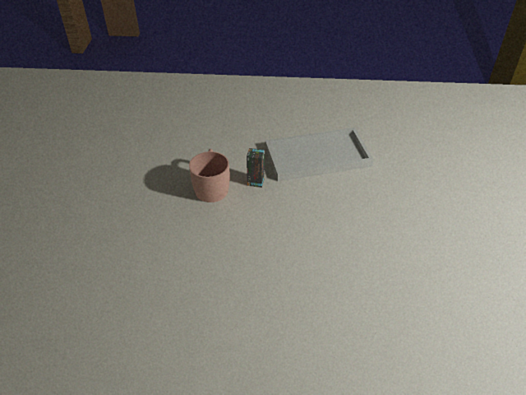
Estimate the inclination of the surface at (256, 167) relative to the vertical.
roughly 0 deg
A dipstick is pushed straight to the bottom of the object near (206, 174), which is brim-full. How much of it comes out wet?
roughly 7.8 cm
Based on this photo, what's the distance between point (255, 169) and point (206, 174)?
roughly 12.0 cm
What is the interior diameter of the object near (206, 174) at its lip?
roughly 8.2 cm
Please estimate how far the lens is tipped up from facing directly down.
roughly 45 deg
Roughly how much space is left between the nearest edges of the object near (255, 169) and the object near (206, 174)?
roughly 3.9 cm
